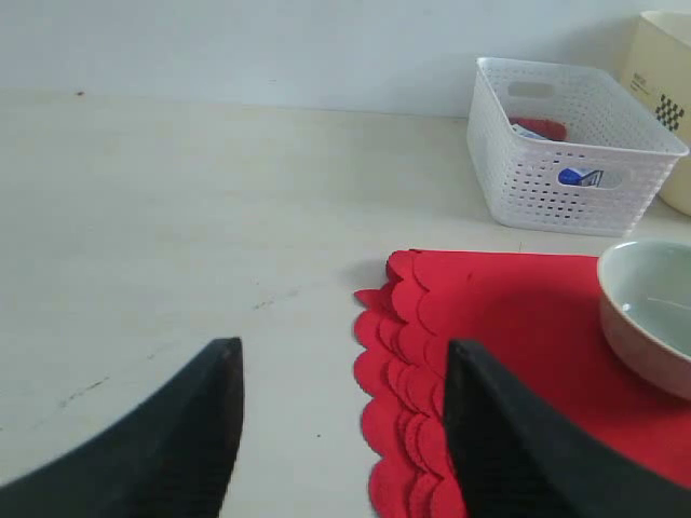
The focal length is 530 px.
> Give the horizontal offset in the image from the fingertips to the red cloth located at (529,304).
Right by 134 mm.
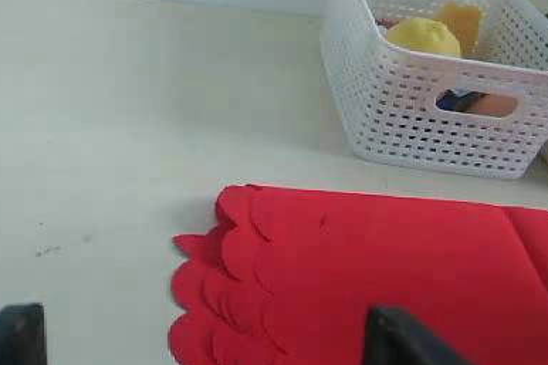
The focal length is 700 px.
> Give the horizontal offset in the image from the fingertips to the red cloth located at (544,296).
Right by 190 mm.
